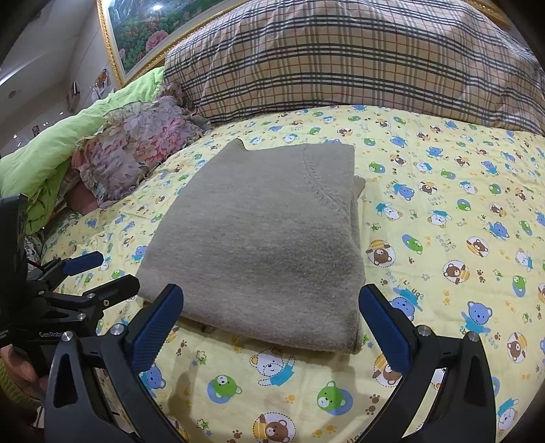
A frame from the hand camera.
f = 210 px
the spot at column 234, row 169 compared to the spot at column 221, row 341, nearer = the spot at column 221, row 341
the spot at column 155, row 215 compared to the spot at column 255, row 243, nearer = the spot at column 255, row 243
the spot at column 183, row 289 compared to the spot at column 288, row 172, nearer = the spot at column 183, row 289
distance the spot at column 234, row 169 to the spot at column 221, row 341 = 7.8 in
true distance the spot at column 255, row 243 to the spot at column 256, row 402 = 5.1 in
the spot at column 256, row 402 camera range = 4.5 in
